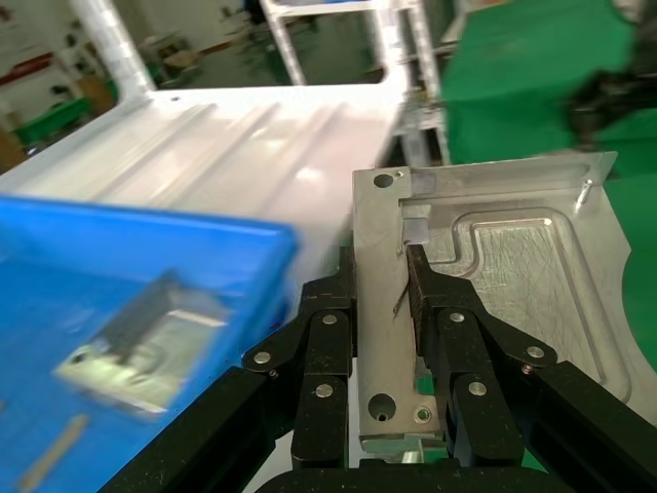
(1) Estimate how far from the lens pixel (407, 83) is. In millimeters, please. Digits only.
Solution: 857
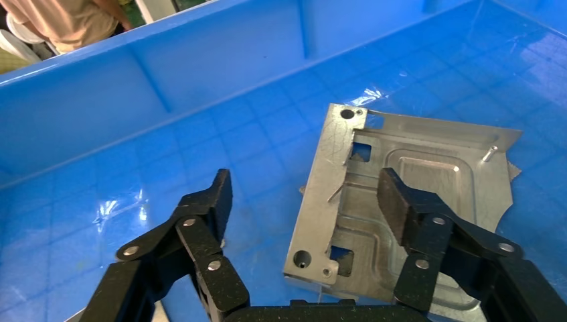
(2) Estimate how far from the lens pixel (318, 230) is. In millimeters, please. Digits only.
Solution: 190
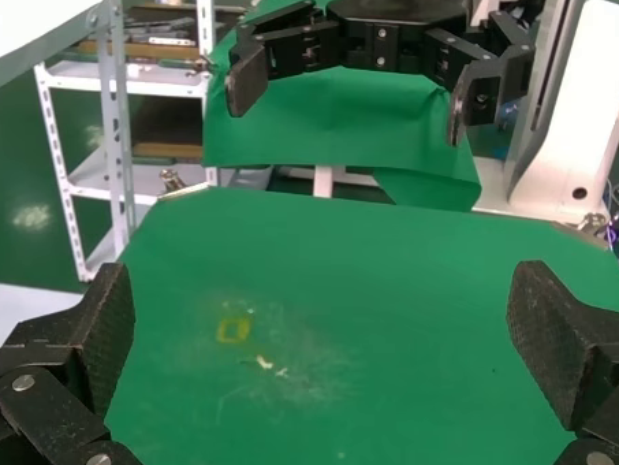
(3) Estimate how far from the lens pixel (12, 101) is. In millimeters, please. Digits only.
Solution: 3000
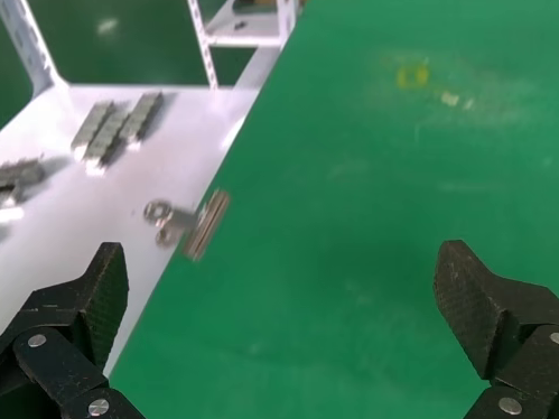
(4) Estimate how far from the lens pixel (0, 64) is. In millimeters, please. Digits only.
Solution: 2688
